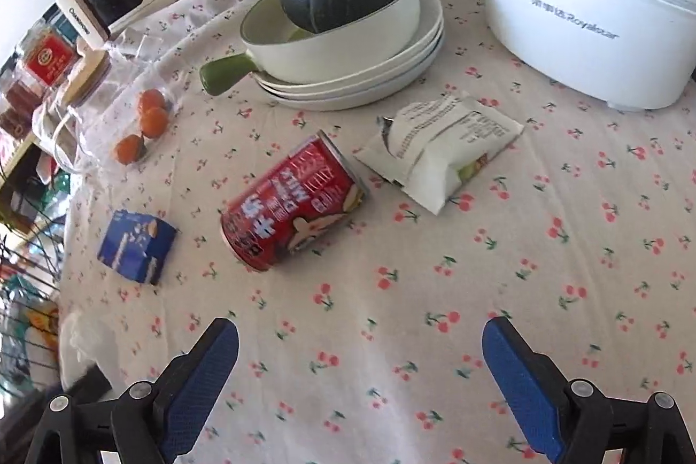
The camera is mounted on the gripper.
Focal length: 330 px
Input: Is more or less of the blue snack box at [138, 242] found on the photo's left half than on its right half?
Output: more
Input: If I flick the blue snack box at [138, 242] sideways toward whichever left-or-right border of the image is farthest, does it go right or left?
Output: right
